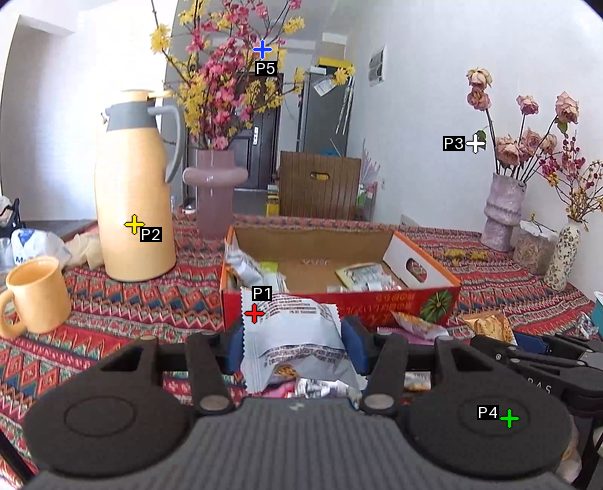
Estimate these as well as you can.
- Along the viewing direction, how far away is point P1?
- 128 millimetres
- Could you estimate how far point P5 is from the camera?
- 466 millimetres
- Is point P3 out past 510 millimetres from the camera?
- yes
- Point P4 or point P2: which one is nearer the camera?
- point P4
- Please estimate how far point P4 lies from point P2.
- 462 millimetres
